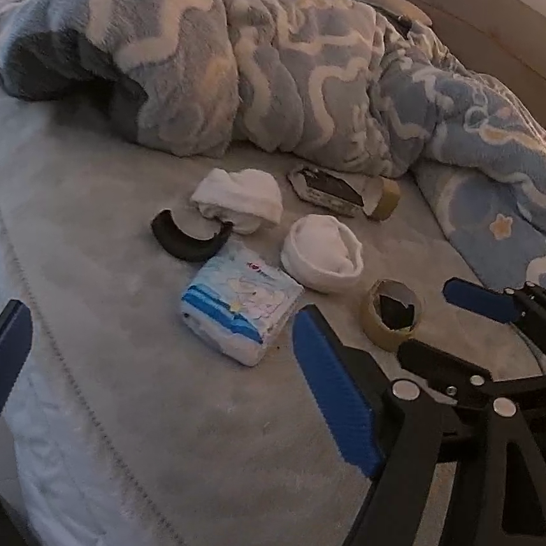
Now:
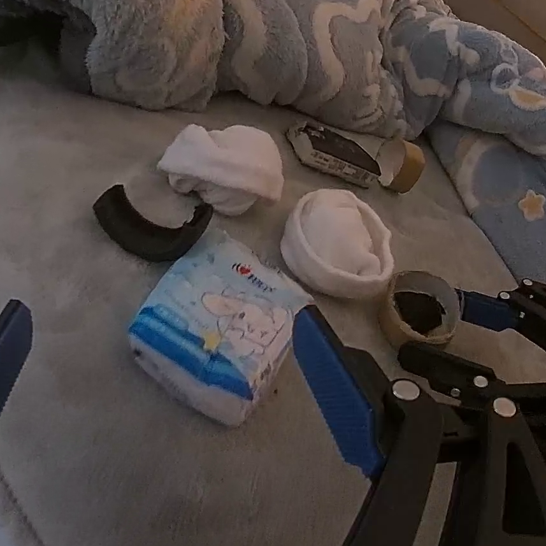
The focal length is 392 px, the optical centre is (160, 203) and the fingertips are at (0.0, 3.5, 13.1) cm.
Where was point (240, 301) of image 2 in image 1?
[252, 284]
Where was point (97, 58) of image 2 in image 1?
[146, 117]
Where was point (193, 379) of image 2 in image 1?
[224, 329]
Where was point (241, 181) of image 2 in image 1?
[251, 207]
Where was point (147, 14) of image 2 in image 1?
[185, 86]
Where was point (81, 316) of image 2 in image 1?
[145, 296]
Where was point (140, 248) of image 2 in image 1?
[182, 253]
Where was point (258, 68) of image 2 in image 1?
[264, 123]
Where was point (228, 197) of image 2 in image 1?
[242, 220]
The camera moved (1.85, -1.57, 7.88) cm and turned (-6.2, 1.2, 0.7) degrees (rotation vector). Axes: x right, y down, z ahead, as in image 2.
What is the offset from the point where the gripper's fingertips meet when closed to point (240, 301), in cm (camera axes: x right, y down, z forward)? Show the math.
Match in image 1: (252, 284)
Lens distortion: small
With the camera's turn undone = (252, 284) rotated by (6.2, -1.2, -0.7) degrees = (243, 239)
Shift in y = 239 − 301 = -62 px
Pixels from centre = 239 − 203 = 36 px
Depth = (focal length × move down − pixels from centre × move ahead) / shift = (392 × (-1.57) − 36 × 7.88) / (-62) = (-615.44 − 283.68) / (-62) = -899.12 / (-62) = 14.5 cm
Right of the camera ≈ 3.1 cm
Down from the camera ≈ 3.7 cm
From the fingertips = (right, down, depth) − fingertips = (3.1, 3.7, 14.5) − (0.0, 3.5, 13.1) = (3.1, 0.2, 1.4) cm
If I closed now, would that point be between the fingertips? maybe
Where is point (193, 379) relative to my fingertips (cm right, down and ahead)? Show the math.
Match in image 1: (224, 329)
Lens distortion: large, but it has little effect on this depth
With the camera's turn undone = (224, 329) rotated by (6.2, -1.2, -0.7) degrees = (215, 283)
Shift in y = 283 − 379 = -96 px
Pixels from centre = 283 − 203 = 80 px
Depth = (focal length × move down − pixels from centre × move ahead) / shift = (392 × (-1.57) − 80 × 7.88) / (-96) = (-615.44 − 630.4) / (-96) = -1245.84 / (-96) = 13.0 cm
Right of the camera ≈ 1.2 cm
Down from the camera ≈ 6.3 cm
From the fingertips = (right, down, depth) − fingertips = (1.2, 6.3, 13.0) − (0.0, 3.5, 13.1) = (1.2, 2.8, -0.1) cm
If I closed now, would that point be between the fingertips? no
